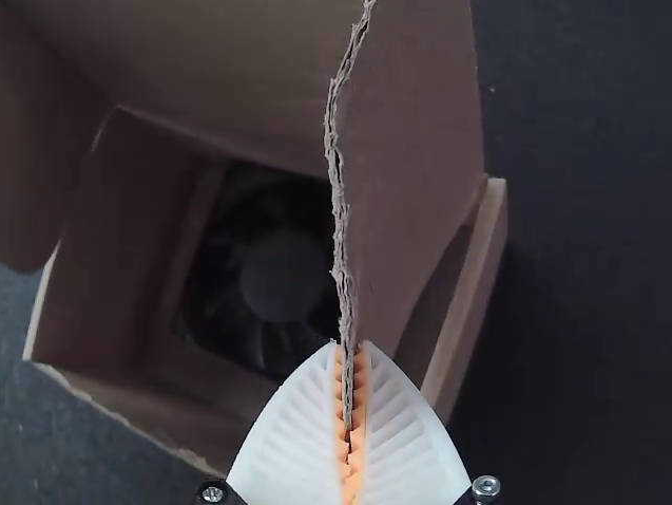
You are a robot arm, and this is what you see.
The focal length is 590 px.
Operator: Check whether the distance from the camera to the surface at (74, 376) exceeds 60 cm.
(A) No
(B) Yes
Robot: A
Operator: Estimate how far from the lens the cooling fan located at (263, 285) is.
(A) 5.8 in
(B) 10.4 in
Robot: B
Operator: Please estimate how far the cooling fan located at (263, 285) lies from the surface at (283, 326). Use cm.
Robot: 2.1 cm
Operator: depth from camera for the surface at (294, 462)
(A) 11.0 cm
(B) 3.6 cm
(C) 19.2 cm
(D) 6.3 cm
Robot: A
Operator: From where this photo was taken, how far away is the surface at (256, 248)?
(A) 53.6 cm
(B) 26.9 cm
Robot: B
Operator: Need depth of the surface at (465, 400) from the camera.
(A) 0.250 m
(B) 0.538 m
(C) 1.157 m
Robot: A
